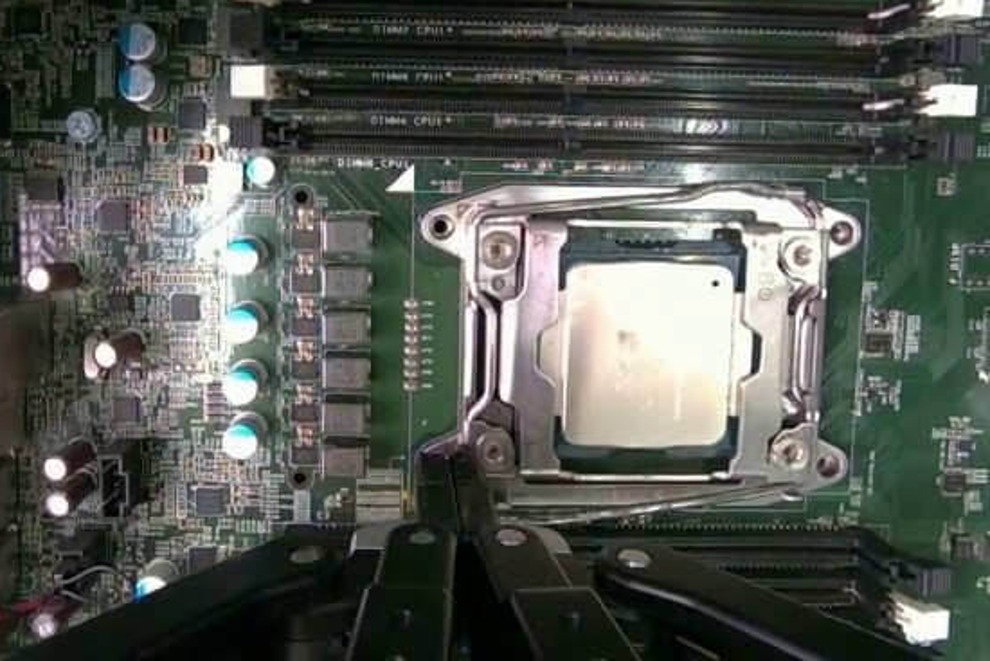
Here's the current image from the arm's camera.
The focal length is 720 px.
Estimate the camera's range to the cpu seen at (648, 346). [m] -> approx. 0.162 m
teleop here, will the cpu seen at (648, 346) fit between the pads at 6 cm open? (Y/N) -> Y
